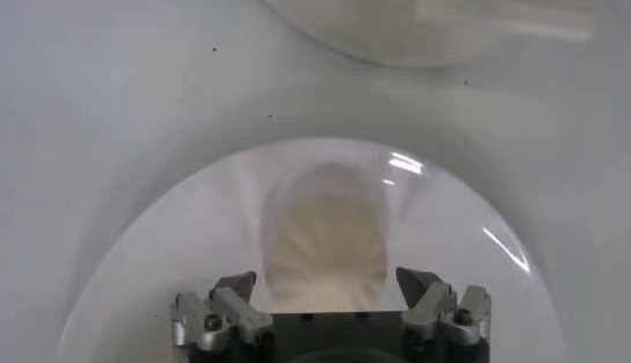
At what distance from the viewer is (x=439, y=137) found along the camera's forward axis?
290 mm

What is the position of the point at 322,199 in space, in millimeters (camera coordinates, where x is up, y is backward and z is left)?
(-12, -249, -5)

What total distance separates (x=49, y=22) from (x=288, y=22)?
0.525 feet

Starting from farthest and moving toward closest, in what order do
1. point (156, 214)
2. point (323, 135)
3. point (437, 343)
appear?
1. point (323, 135)
2. point (156, 214)
3. point (437, 343)

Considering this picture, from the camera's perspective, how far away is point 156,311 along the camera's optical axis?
0.744 feet

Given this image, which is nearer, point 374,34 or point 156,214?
point 156,214

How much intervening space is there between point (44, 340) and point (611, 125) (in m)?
0.444

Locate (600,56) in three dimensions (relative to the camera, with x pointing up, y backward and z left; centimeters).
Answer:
(10.6, -32.5, -24.2)

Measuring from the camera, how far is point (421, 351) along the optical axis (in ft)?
0.477

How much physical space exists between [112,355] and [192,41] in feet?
0.681

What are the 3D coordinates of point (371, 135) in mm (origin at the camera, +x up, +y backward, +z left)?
(33, -281, -41)

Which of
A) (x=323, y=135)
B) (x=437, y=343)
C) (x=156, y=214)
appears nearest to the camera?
(x=437, y=343)

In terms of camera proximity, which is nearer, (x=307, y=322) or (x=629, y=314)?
(x=307, y=322)

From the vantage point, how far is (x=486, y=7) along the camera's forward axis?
30.8cm

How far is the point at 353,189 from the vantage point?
10.06 inches

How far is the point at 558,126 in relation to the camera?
0.308 meters

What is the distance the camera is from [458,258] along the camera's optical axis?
0.869ft

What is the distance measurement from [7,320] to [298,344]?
195 millimetres

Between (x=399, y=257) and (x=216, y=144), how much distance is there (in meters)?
0.147

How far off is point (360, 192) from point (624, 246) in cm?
22.7

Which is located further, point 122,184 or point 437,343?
point 122,184

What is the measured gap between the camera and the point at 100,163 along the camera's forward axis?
0.248 metres

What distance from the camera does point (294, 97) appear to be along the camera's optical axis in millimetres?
277
